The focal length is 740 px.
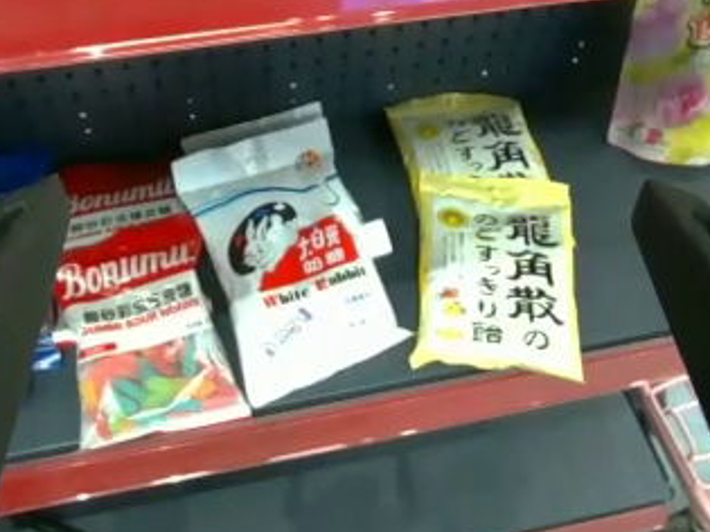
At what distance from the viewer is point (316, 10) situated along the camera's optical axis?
0.779 ft

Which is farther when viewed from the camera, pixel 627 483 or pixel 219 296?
pixel 627 483

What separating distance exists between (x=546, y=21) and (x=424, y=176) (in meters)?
0.189

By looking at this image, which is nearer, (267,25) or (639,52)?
(267,25)

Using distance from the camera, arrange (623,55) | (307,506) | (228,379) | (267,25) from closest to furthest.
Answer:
(267,25) < (228,379) < (623,55) < (307,506)

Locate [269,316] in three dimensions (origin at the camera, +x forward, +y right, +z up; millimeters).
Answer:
(582, -67, -40)

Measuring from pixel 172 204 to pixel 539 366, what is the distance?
0.327 m

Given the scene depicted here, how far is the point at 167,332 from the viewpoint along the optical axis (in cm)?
56.5

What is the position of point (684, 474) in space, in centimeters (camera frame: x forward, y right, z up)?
(97.1, 40.1, -25.5)

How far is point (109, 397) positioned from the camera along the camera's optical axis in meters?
0.551

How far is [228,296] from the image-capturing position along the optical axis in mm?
592

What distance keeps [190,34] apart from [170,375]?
0.375 meters

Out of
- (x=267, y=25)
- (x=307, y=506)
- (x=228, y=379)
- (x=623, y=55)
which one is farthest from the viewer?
(x=307, y=506)

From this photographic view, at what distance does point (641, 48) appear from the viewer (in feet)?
2.230

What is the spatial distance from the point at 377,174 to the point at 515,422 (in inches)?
17.90

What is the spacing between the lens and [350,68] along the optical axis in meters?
0.688

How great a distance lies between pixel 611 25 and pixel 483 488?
0.560 metres

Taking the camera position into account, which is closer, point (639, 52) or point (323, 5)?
point (323, 5)

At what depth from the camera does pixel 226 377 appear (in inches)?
22.40

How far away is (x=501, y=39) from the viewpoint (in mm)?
706

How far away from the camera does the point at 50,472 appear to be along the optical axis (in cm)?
53.7

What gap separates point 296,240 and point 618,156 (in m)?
0.341

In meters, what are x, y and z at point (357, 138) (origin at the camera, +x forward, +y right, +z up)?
(0.720, 0.001, 0.122)
